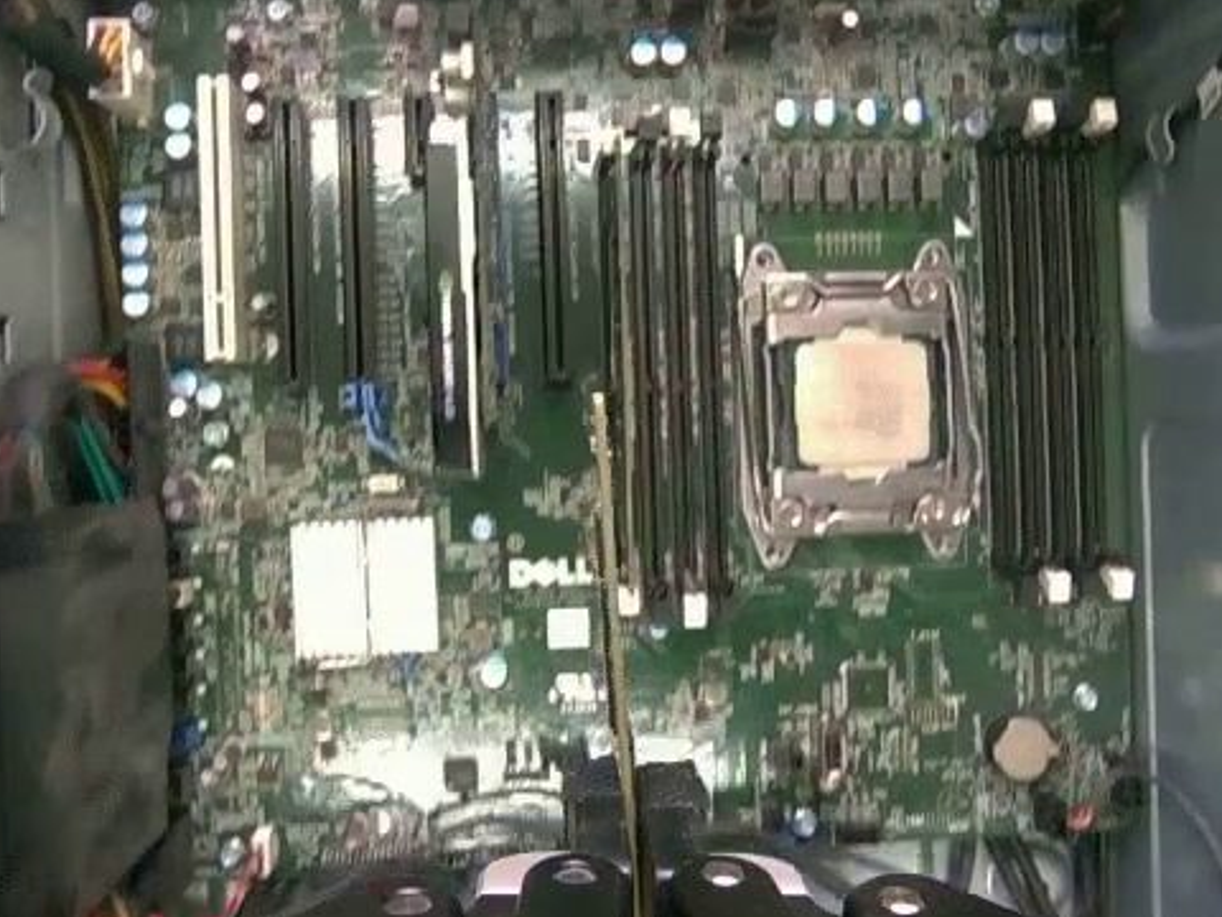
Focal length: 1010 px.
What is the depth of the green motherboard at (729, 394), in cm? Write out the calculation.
Real size ≈ 31.0 cm
Endpoints: (169, 431), (1122, 369)
Apparent size = √((1122 − 169)² + (431 − 369)²) = 955 px
Depth = focal length × real size / apparent size = 1010 × 31.0 / 955 = 32.8 cm
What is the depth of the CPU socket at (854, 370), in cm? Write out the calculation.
Real size ≈ 8.3 cm
Endpoints: (848, 273), (864, 533)
Apparent size = √((864 − 848)² + (533 − 273)²) = 260 px
Depth = focal length × real size / apparent size = 1010 × 8.3 / 260 = 32.2 cm
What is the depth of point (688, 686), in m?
0.324
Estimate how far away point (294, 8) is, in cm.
31.8
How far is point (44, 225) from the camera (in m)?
0.281
